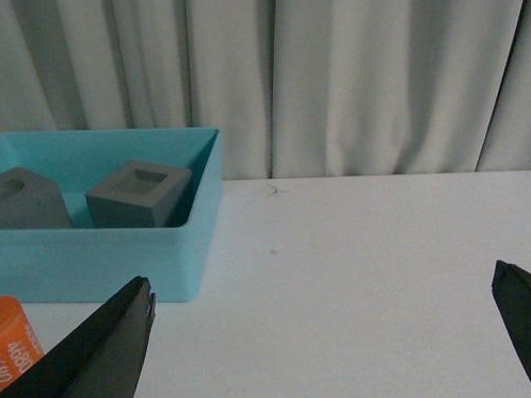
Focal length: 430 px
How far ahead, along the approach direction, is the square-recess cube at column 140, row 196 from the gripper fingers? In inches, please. 13.0
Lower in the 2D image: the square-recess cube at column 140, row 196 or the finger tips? The finger tips.
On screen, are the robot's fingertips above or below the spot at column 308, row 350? Above.
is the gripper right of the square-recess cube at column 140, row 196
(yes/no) Yes.
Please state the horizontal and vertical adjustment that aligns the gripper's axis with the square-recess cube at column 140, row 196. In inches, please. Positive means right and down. (-6.1, 7.1)
